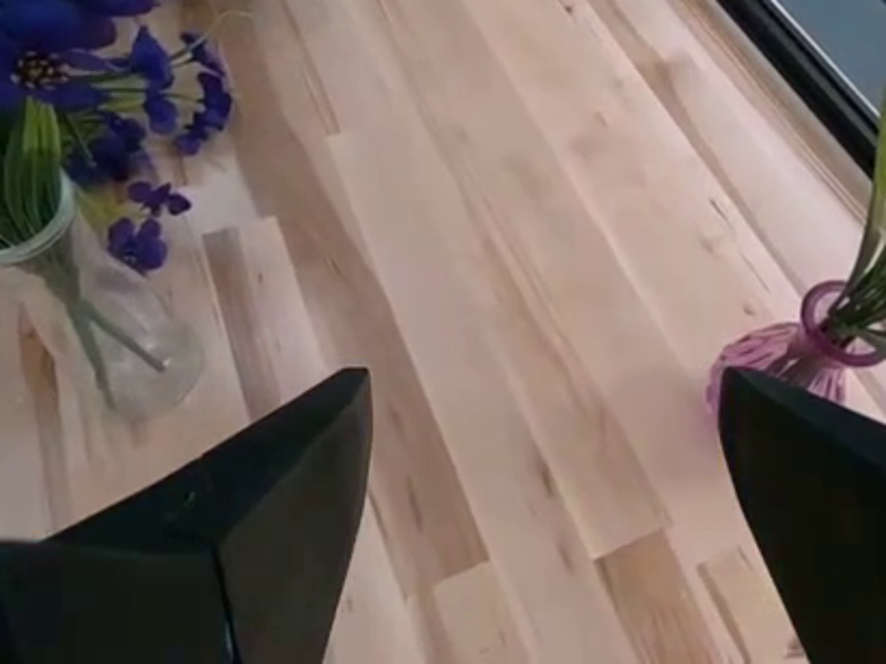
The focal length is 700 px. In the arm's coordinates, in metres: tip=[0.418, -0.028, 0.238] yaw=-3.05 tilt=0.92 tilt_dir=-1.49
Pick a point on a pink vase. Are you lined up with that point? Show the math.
Pink vase: pixel (800, 352)
Where the gripper would land if it went straight down: (501, 606)
Offset right in the picture ≈ 0.123 m
Offset up in the picture ≈ 0.088 m
Picture right, in the arm's axes = (cos(yaw), sin(yaw)) = (cos(-3.05), sin(-3.05)) = (-0.996, -0.091)
Picture up, in the arm's axes = (-sin(yaw), cos(yaw)) = (0.091, -0.996)
Move = offset right × picture right + offset up × picture up = 0.123 × (-0.996, -0.091) + 0.088 × (0.091, -0.996) = (-0.114, -0.099) m
Target = tip + move = (0.418, -0.028) + (-0.114, -0.099) = (0.304, -0.127) m
Distance to move = √((-0.114)² + (-0.099)²) = 0.151 m
Lined up (within 0.02 m)? 0.151 ≥ 0.02, so no
